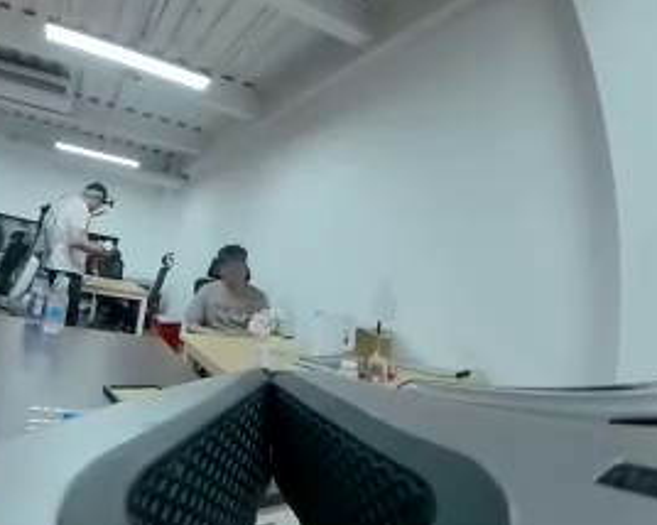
<question>How much more remote from the camera is the point at 263,180 than the point at 395,354?
A. 14.1 ft
B. 4.8 ft
C. 2.8 ft
D. 8.2 ft</question>
<answer>B</answer>
<question>What is the depth value of the point at 126,138?
A. 15.3 ft
B. 26.6 ft</question>
<answer>A</answer>
<question>Between the point at 175,123 and the point at 538,69, what's closest to the camera?
A. the point at 175,123
B. the point at 538,69</question>
<answer>B</answer>
<question>What's the depth of the point at 425,180 in this frame?
A. 3.5 ft
B. 6.8 ft</question>
<answer>B</answer>
<question>Estimate how far from the lens the point at 400,251 is.
A. 7.2 ft
B. 4.0 ft
C. 12.9 ft</question>
<answer>A</answer>
